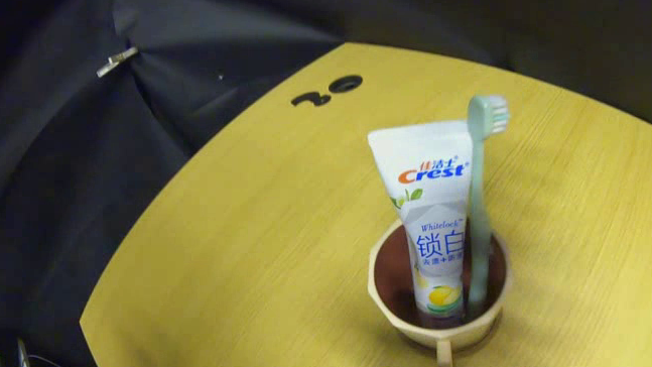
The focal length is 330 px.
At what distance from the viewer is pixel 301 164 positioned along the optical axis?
420mm

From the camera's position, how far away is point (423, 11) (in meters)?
0.396

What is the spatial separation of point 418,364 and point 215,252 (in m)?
0.285

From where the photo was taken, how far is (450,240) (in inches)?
5.48

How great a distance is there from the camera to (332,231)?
33.1cm

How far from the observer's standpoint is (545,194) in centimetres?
26.2

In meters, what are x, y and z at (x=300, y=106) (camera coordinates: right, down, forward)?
(-0.048, -0.143, 0.526)

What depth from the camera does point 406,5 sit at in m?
0.405

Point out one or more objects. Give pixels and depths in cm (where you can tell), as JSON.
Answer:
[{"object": "beige plastic cup", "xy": [441, 337], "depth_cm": 13.2}, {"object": "white toothpaste tube", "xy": [431, 209], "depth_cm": 13.3}, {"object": "pale green toothbrush", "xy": [478, 200]}]

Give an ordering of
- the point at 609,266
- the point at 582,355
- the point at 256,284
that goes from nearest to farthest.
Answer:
the point at 582,355
the point at 609,266
the point at 256,284

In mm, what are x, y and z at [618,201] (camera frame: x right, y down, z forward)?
(280, 7, 222)

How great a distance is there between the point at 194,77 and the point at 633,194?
87.8 centimetres

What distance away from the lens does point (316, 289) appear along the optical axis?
293 millimetres

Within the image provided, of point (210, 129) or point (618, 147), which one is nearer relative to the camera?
point (618, 147)

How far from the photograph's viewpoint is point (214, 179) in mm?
496

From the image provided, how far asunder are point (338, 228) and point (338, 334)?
12.1 cm

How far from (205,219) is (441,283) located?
37.3 cm

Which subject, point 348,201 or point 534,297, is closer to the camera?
point 534,297
